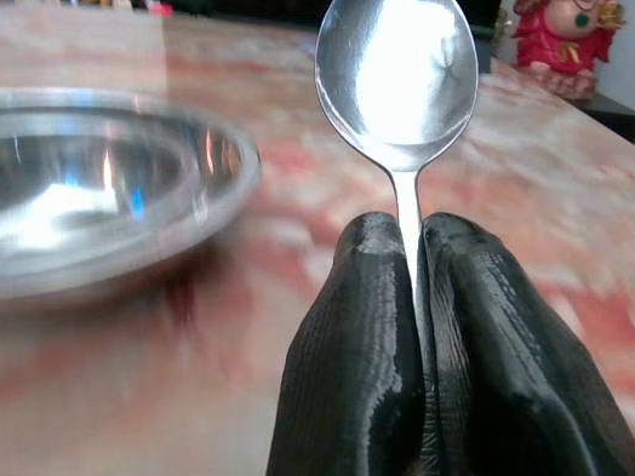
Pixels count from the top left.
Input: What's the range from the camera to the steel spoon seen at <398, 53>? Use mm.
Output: It's about 120 mm away.
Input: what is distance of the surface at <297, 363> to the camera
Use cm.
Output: About 6.4 cm from the camera.
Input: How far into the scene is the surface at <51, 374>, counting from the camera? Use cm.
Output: It's roughly 17.3 cm from the lens.
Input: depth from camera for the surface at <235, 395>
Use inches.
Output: Depth: 6.8 in.
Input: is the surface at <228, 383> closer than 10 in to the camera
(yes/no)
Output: yes
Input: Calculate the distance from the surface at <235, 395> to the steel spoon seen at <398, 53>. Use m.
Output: 0.125 m or so.
